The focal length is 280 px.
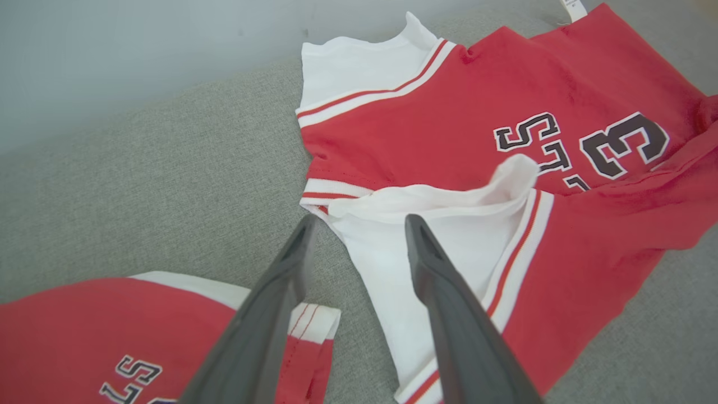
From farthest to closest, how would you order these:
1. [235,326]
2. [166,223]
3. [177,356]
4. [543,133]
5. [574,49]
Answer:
[574,49] → [543,133] → [166,223] → [177,356] → [235,326]

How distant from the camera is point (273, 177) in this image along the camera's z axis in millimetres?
189

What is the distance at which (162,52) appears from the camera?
13.03 inches

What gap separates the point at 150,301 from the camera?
131mm

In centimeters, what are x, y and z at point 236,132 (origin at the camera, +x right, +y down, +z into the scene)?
(-9.2, -4.6, 20.9)

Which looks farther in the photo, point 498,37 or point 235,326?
point 498,37

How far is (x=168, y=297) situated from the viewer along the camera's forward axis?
0.430 feet

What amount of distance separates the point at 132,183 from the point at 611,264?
1.078ft

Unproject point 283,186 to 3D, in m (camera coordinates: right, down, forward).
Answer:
(-0.050, -0.005, 0.186)

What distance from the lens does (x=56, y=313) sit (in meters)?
0.128

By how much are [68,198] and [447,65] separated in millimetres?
307

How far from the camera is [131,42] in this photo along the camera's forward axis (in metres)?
0.305

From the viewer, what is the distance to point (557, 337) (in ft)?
0.507

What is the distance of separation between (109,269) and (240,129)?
0.405 feet

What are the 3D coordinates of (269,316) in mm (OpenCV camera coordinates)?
(-22, 31, 69)

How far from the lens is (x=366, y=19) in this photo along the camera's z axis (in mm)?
427

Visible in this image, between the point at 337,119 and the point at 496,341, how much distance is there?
0.167 metres

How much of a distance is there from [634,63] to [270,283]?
1.281ft

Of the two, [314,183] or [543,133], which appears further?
[543,133]

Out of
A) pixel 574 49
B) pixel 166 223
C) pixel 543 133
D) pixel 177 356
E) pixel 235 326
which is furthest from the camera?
pixel 574 49

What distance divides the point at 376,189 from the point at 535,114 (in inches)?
5.91

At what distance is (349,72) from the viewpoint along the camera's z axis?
23.3cm
